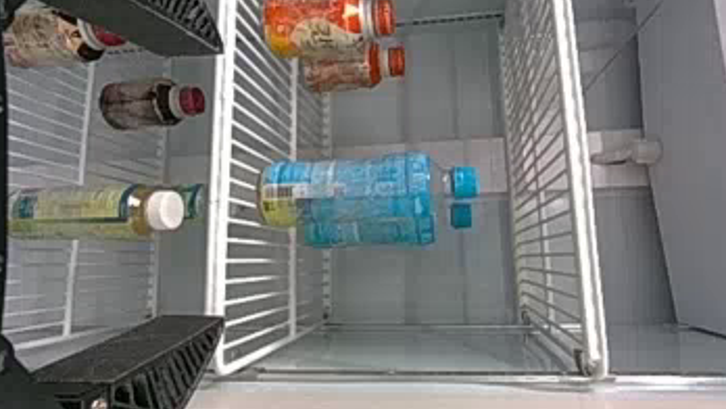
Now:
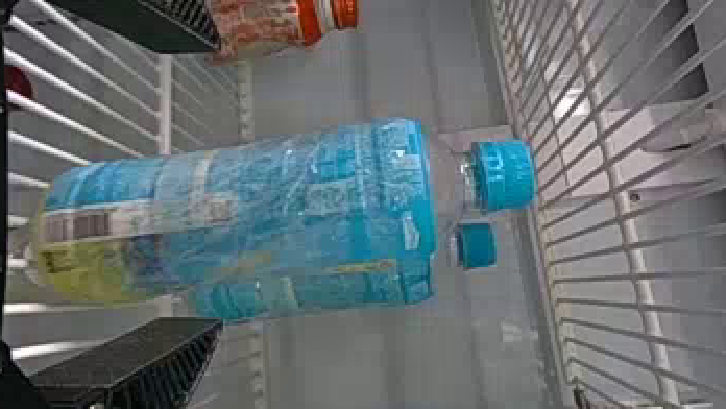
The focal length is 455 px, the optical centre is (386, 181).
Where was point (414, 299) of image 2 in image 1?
[423, 242]
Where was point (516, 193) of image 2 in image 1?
[468, 191]
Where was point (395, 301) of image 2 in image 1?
[412, 242]
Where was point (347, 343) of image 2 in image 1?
[382, 271]
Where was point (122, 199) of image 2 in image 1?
[297, 182]
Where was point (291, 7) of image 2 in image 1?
[365, 65]
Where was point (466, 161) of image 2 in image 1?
[447, 175]
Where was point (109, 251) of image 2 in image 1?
[290, 204]
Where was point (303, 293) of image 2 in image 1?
[363, 233]
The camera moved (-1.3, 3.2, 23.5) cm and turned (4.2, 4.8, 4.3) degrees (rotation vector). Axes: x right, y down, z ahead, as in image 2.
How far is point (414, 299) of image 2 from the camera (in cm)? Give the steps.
In image 1: (423, 242)
Lens distortion: small
Without the rotation = (423, 242) rotated by (-4.2, -4.8, -4.3) degrees = (391, 274)
Shift in y = 274 - 299 = -25 px
Pixels from centre = 274 - 181 = 93 px
Depth = (focal length * move down - pixels from centre * move ahead) / shift = (455 * 3.2 - 93 * 23.5) / (-25) = (1456 - 2185.5) / (-25) = -729.5 / (-25) = 29.2 cm
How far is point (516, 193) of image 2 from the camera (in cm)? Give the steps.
In image 1: (468, 191)
Lens distortion: small
Without the rotation = (468, 191) rotated by (-4.2, -4.8, -4.3) degrees = (431, 219)
Shift in x = 431 - 516 = -85 px
Pixels from centre = 431 - 386 = 45 px
Depth = (focal length * move right - pixels from centre * move ahead) / shift = (455 * (-1.3) - 45 * 23.5) / (-85) = (-591.5 - 1057.5) / (-85) = -1649 / (-85) = 19.4 cm
